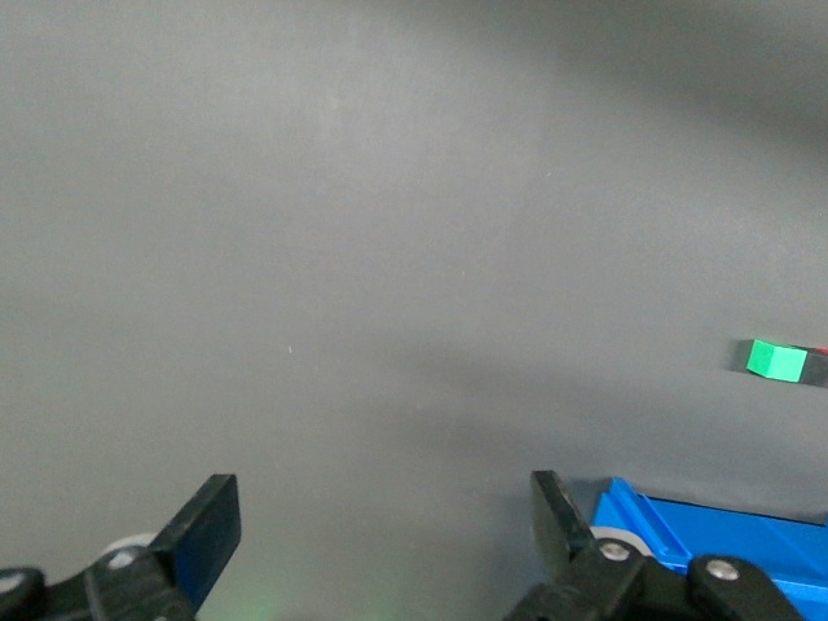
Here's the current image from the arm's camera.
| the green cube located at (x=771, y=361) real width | 3.7 centimetres |
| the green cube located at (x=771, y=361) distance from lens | 54.3 centimetres |
